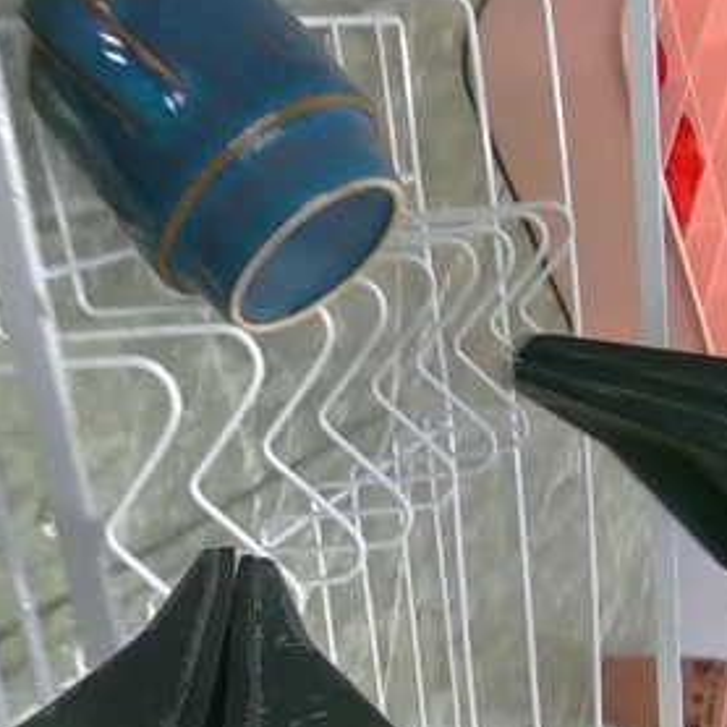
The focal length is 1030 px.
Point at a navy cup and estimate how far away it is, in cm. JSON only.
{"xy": [223, 137], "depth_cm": 21.6}
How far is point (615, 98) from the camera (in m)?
0.461
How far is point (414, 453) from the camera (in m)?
0.484
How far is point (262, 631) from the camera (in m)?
0.110
